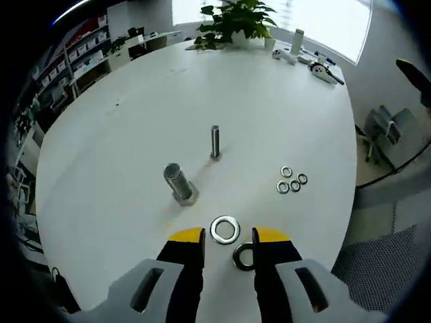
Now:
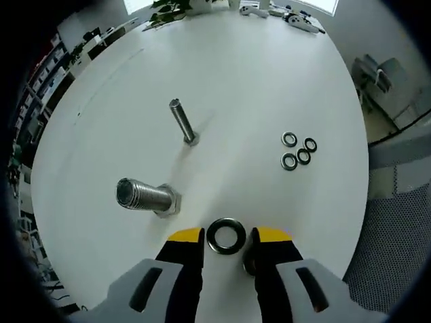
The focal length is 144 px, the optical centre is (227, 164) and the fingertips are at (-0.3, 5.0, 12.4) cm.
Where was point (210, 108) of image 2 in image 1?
[232, 135]
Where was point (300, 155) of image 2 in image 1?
[292, 184]
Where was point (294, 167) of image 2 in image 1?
[286, 192]
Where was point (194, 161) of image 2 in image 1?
[213, 173]
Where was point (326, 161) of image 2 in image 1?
[312, 193]
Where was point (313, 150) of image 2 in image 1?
[304, 183]
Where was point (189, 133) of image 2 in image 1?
[216, 151]
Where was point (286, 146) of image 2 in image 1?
[283, 176]
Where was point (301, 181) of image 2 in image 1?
[290, 204]
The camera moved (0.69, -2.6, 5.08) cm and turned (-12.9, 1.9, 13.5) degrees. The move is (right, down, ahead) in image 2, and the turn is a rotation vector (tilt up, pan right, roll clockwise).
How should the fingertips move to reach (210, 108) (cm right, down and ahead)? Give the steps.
Same point in image 1: (232, 135)
Lens distortion: small
Without the rotation = (232, 135) rotated by (12.9, -1.9, -13.5) degrees = (216, 99)
Parallax in y = 99 - 108 = -9 px, too small to triangulate
Depth by eye ≈ 16.6 cm
Right of the camera ≈ -2.2 cm
Down from the camera ≈ -6.9 cm
From the fingertips = (right, down, depth) - fingertips = (-2.2, -6.9, 16.6) - (-0.3, 5.0, 12.4) = (-1.9, -11.9, 4.2) cm
Would the fingertips close on that exact spot? no
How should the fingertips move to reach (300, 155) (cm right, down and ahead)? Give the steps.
Same point in image 1: (292, 184)
Lens distortion: too large to triangulate
Depth by eye ≈ 14.6 cm
Right of the camera ≈ 8.1 cm
Down from the camera ≈ -1.1 cm
From the fingertips = (right, down, depth) - fingertips = (8.1, -1.1, 14.6) - (-0.3, 5.0, 12.4) = (8.4, -6.1, 2.2) cm
Would the fingertips close on that exact spot? no
